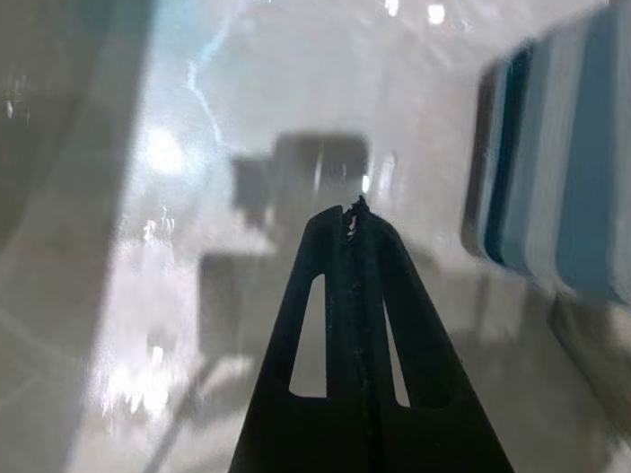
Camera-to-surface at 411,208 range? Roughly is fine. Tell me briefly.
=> Maybe 286 millimeters.
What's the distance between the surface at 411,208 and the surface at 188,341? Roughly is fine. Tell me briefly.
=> Approximately 125 millimeters.
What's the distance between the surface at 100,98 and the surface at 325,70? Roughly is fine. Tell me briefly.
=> It's about 100 millimeters.
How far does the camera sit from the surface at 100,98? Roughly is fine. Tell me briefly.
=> Maybe 246 millimeters.
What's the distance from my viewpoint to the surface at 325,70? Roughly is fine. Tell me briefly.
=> Roughly 267 millimeters.
